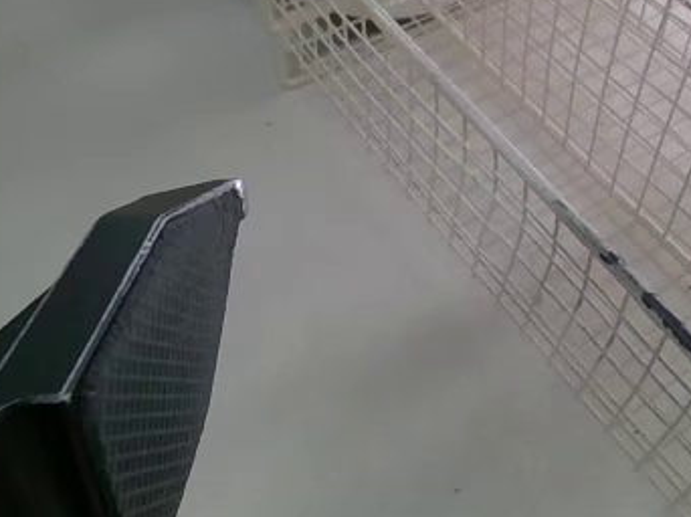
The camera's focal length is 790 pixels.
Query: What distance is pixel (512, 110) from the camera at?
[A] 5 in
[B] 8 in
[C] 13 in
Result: C
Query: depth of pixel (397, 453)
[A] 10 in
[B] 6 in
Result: A
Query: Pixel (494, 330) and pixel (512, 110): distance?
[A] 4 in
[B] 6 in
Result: A
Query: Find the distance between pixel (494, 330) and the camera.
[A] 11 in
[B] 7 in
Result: A
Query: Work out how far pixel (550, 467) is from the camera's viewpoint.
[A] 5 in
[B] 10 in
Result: B
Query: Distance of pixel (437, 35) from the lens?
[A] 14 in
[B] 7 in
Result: A
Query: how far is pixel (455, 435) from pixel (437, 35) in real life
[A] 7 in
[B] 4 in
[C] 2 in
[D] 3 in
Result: A
